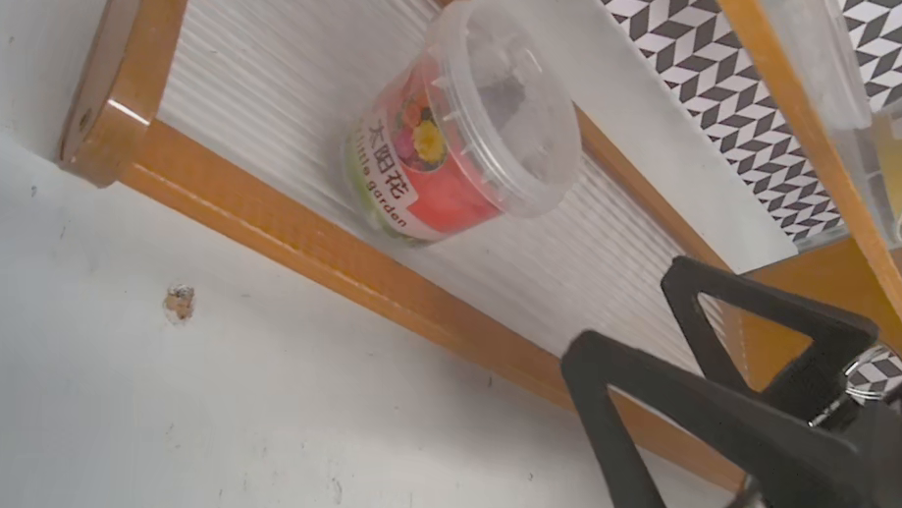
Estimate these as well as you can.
I'm curious how wide the container @ (466, 139) is.

My estimate is 3 inches.

So how far away from us is the container @ (466, 139) in this picture?

Estimated at 8 inches.

